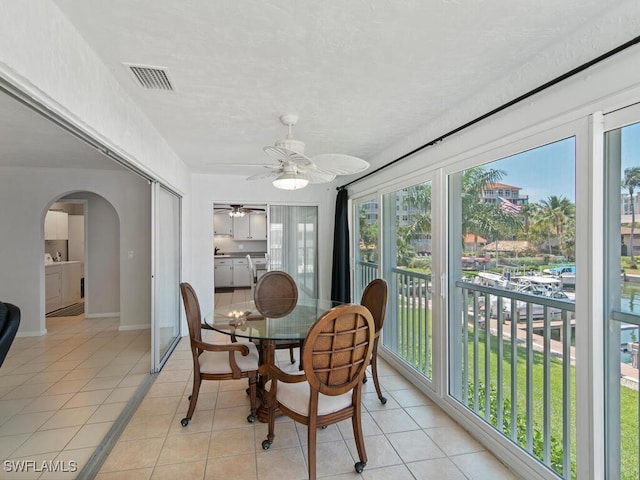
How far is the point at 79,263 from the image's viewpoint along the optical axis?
645 centimetres

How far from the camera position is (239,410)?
8.40 ft

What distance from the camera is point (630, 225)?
139cm

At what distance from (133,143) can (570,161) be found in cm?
270

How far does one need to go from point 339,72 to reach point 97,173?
427 cm

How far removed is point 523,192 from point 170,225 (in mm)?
3556

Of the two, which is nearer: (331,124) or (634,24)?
(634,24)

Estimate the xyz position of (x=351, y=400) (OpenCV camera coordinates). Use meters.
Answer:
(0.19, 0.96, 1.93)

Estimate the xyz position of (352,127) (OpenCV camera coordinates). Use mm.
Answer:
(289, -1002, 2881)

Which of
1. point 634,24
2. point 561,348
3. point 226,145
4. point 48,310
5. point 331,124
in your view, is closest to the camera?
point 634,24

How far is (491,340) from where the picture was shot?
2.23 metres

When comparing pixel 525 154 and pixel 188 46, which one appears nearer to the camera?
pixel 188 46

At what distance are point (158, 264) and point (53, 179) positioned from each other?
2609 millimetres

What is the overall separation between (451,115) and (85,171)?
4.81 meters

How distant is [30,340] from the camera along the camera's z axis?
4195 mm

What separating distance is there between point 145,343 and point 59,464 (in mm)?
2331

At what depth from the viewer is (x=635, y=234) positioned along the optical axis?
4.49 ft

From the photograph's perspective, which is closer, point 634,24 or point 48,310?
point 634,24

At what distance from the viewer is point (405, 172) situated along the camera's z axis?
3.12 m

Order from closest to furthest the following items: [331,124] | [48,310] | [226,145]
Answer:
[331,124] < [226,145] < [48,310]

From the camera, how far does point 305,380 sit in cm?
187

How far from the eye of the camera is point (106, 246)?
17.2ft

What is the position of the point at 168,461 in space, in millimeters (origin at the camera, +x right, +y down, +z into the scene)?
(-915, 1338, 1954)
